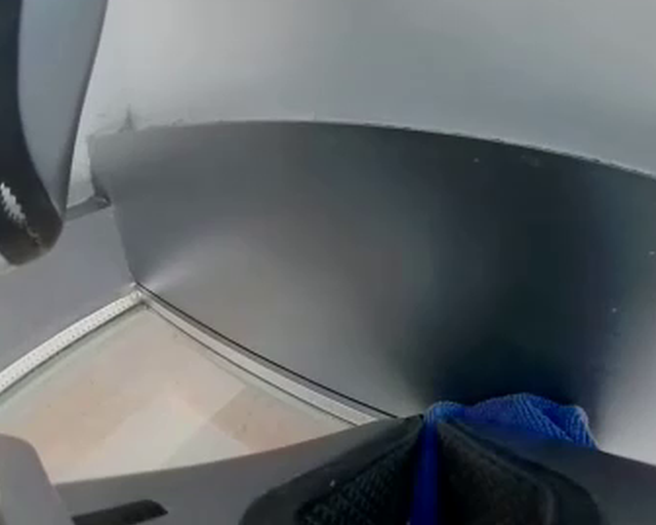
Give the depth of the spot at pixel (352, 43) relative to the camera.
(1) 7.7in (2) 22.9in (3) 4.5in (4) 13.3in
(3) 4.5in
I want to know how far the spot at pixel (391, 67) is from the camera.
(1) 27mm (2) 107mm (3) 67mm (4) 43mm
(2) 107mm
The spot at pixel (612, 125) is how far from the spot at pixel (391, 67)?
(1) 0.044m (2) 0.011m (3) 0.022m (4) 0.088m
(4) 0.088m
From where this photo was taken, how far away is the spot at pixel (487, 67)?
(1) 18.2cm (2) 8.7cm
(2) 8.7cm
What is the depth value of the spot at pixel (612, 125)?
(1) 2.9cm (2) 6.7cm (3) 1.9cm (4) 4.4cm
(2) 6.7cm
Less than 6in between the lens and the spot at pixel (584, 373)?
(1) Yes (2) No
(1) Yes
